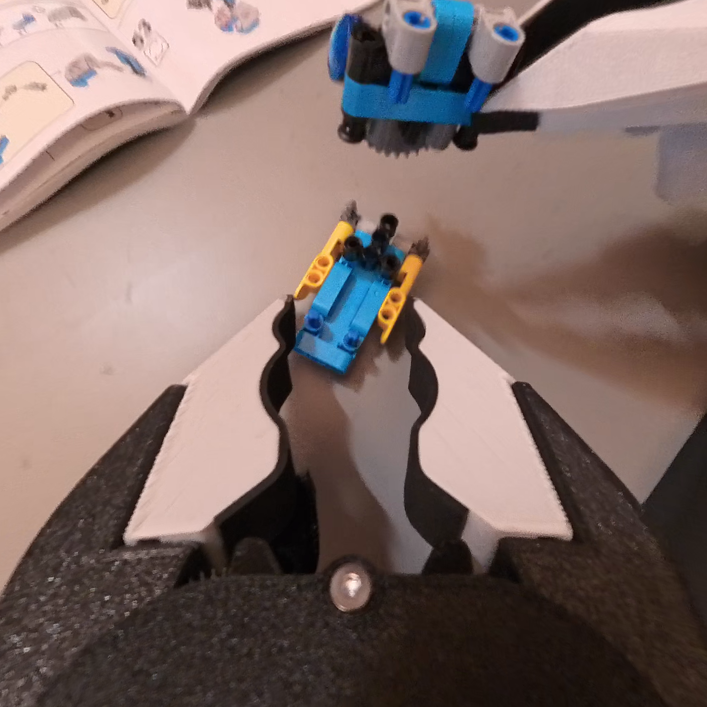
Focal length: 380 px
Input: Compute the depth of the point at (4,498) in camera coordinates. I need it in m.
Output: Approx. 0.138 m.
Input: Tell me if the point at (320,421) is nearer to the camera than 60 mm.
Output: No.
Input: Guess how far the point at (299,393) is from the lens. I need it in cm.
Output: Approx. 15.5 cm.
